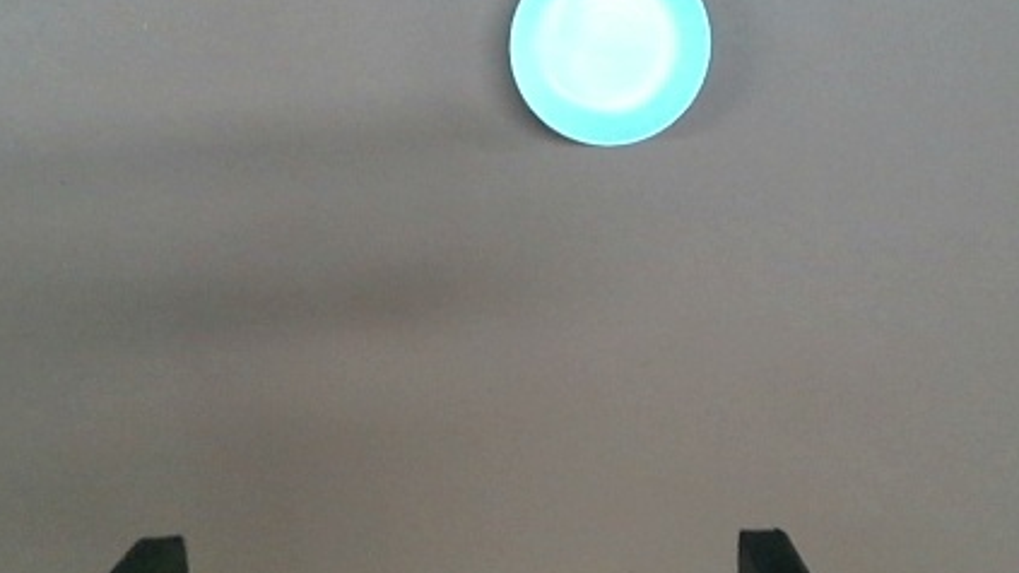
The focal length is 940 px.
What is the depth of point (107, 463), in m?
0.673
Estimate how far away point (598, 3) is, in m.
0.587
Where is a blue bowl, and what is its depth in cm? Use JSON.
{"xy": [608, 34], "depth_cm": 59.2}
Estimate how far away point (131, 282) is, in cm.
64.1
